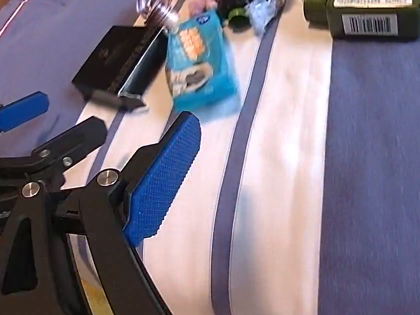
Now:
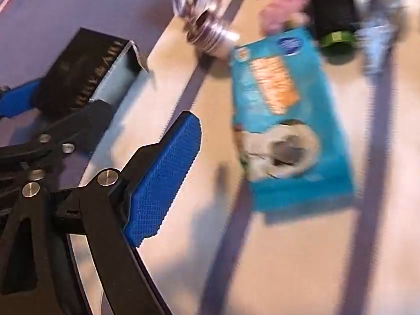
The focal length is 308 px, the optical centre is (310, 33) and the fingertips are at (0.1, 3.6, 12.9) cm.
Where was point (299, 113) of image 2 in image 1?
[204, 57]
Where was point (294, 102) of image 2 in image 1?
[202, 52]
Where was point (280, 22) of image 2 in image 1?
[199, 8]
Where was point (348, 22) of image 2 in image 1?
[243, 2]
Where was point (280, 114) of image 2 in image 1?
[193, 59]
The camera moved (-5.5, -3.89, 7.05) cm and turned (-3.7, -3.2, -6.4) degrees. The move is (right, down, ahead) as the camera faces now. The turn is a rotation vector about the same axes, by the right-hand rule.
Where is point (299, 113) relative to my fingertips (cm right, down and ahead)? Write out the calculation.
Match in image 1: (204, 57)
Lens distortion: small
With the camera's turn undone = (204, 57) rotated by (3.7, 3.2, 6.4) degrees = (222, 26)
Disparity in y = 26 - 113 = -87 px
Pixels from centre = 26 - 33 = -7 px
Depth = (focal length × move down - pixels from centre × move ahead) / disparity = (308 × (-3.89) - (-7) × 7.05) / (-87) = (-1198.12 - (-49.35)) / (-87) = -1148.77 / (-87) = 13.2 cm
Right of the camera = (x - centre x) × depth / focal length = (299 - 310) × 13.2 / 308 = -0.5 cm
Down from the camera = (y - centre y) × depth / focal length = (113 - 33) × 13.2 / 308 = 3.4 cm
Offset = (right, down, depth) - fingertips = (-0.5, 3.4, 13.2) - (0.1, 3.6, 12.9) = (-0.6, -0.2, 0.3) cm
If I closed now, would that point be between the fingertips? yes
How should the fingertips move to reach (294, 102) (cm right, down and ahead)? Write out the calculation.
Match in image 1: (202, 52)
Lens distortion: small
With the camera's turn undone = (202, 52) rotated by (3.7, 3.2, 6.4) degrees = (221, 21)
Disparity in y = 21 - 102 = -81 px
Pixels from centre = 21 - 33 = -12 px
Depth = (focal length × move down - pixels from centre × move ahead) / disparity = (308 × (-3.89) - (-12) × 7.05) / (-81) = (-1198.12 - (-84.6)) / (-81) = -1113.52 / (-81) = 13.7 cm
Right of the camera = (x - centre x) × depth / focal length = (294 - 310) × 13.7 / 308 = -0.7 cm
Down from the camera = (y - centre y) × depth / focal length = (102 - 33) × 13.7 / 308 = 3.1 cm
Offset = (right, down, depth) - fingertips = (-0.7, 3.1, 13.7) - (0.1, 3.6, 12.9) = (-0.8, -0.5, 0.8) cm
If I closed now, would that point be between the fingertips? maybe
